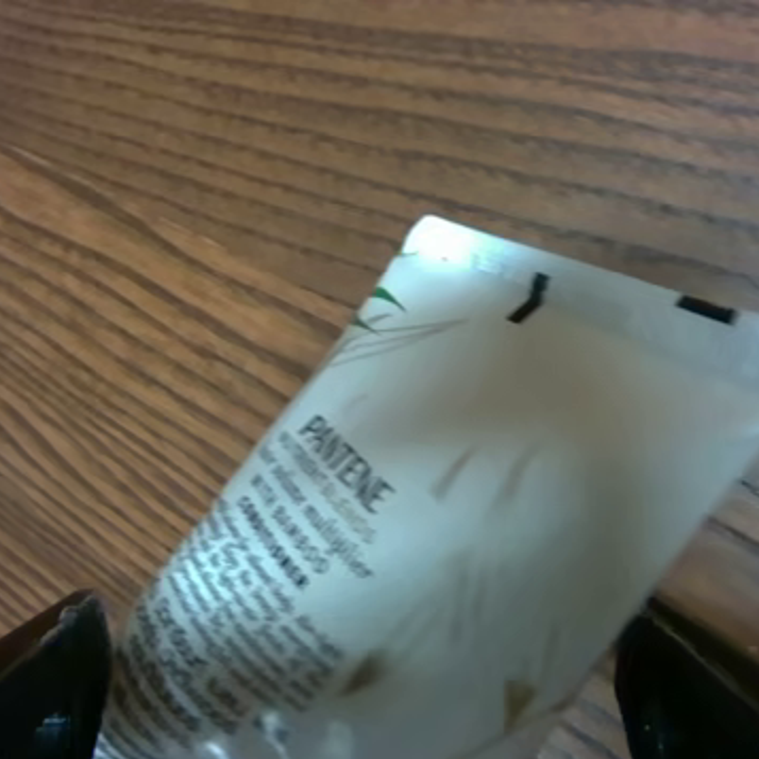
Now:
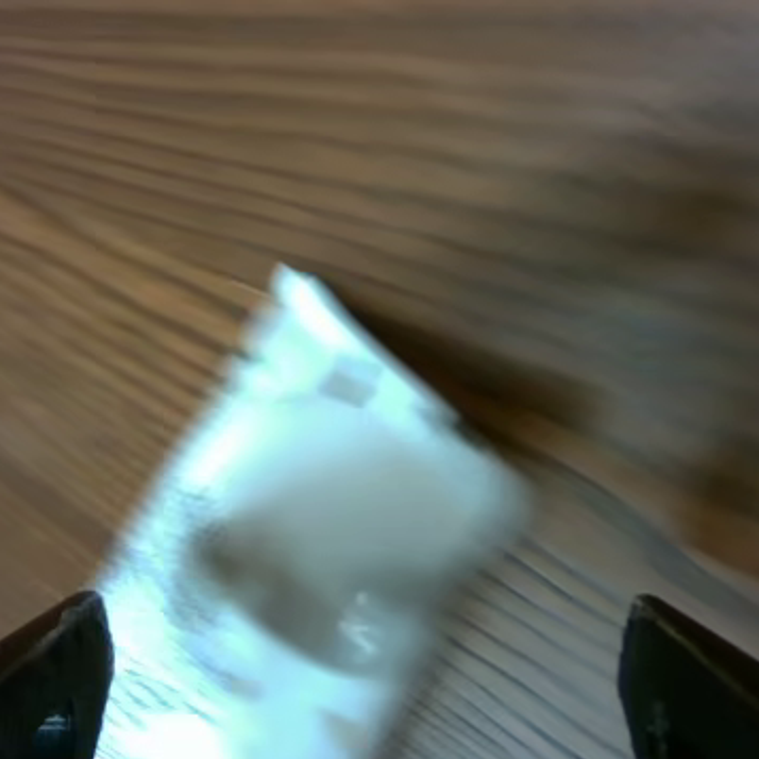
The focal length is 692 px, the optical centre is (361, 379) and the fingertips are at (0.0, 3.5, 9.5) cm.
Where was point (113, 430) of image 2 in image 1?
[165, 467]
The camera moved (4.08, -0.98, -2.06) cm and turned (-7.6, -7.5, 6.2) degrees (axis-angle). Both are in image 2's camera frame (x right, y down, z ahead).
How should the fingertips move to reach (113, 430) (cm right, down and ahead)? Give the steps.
Match in image 1: (165, 467)
Lens distortion: small
With the camera's turn undone = (165, 467) rotated by (7.6, 7.5, -6.2) degrees = (266, 389)
Parallax in x = 266 - 113 = 153 px
Pixels from centre = 266 - 361 = -95 px
Depth = (focal length * move right - pixels from centre * move ahead) / parallax = (692 * 4.08 - (-95) * (-2.06)) / 153 = (2823.36 - 195.7) / 153 = 2627.66 / 153 = 17.2 cm
Right of the camera = (x - centre x) * depth / focal length = (113 - 361) * 17.2 / 692 = -6.2 cm
Down from the camera = (y - centre y) * depth / focal length = (430 - 379) * 17.2 / 692 = 1.3 cm
From the fingertips = (right, down, depth) - fingertips = (-6.2, 1.3, 17.2) - (0.0, 3.5, 9.5) = (-6.2, -2.2, 7.7) cm
Would closing now pinch that exact spot? no
